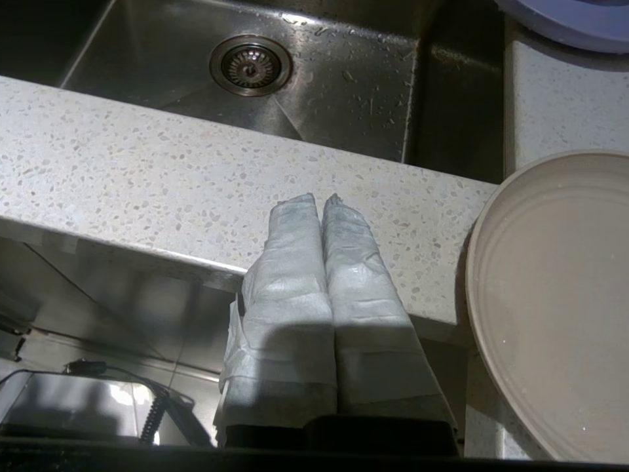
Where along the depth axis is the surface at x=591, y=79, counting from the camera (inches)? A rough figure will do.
13
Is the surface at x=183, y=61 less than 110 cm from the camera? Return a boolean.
True
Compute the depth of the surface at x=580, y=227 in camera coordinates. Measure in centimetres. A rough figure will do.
27
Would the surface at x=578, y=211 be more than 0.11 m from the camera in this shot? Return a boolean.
True
